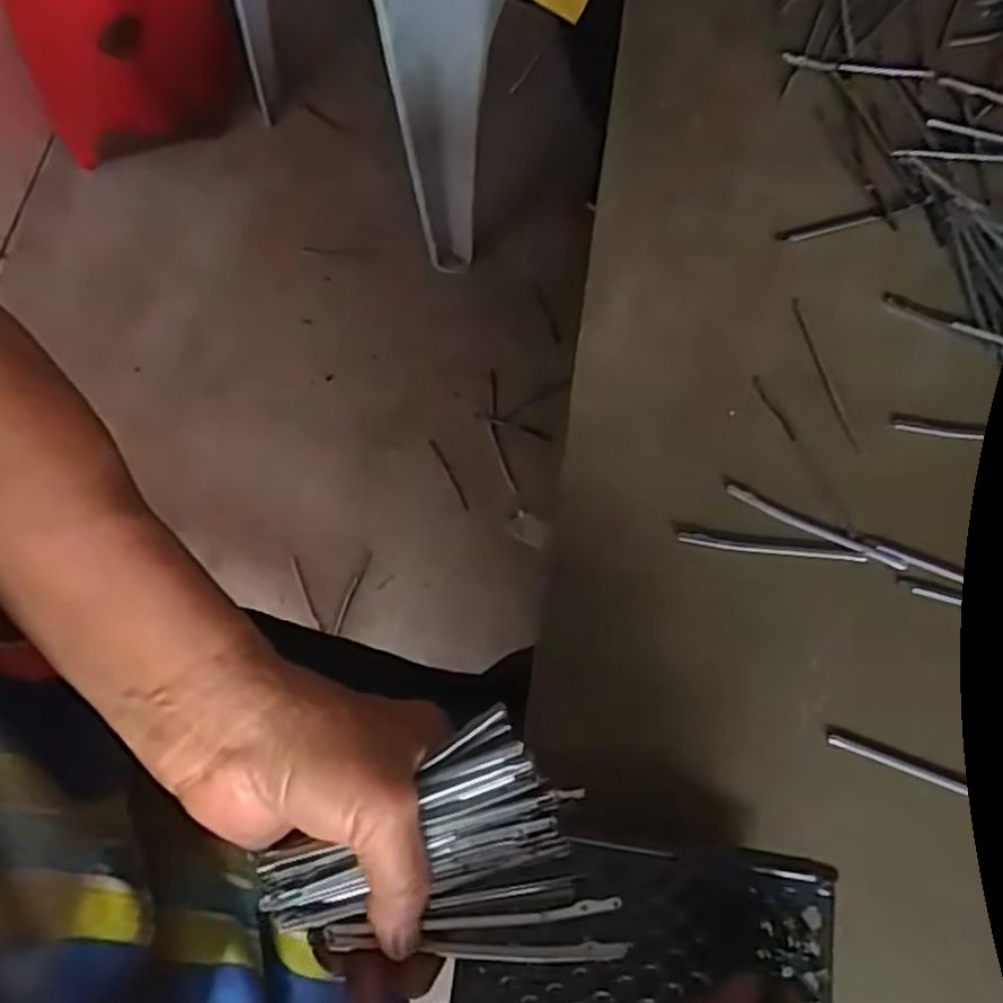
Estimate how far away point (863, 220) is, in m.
0.539
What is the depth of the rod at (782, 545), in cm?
46.5
